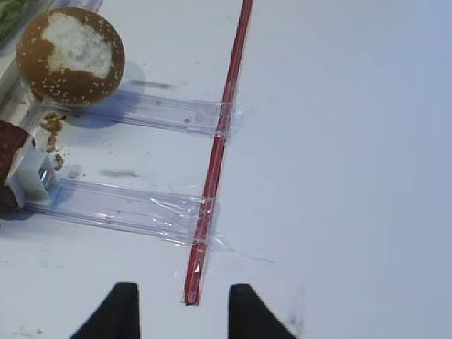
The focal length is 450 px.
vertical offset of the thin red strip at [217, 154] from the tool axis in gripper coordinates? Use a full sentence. For the arm to point straight at the thin red strip at [217, 154], its up/down shift in the gripper's frame is 3.3 cm down.
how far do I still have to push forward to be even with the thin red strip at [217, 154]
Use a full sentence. Along the gripper's pointing direction, the thin red strip at [217, 154] lies ahead of the fingertips by 26.4 cm.
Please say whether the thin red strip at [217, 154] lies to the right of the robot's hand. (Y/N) Y
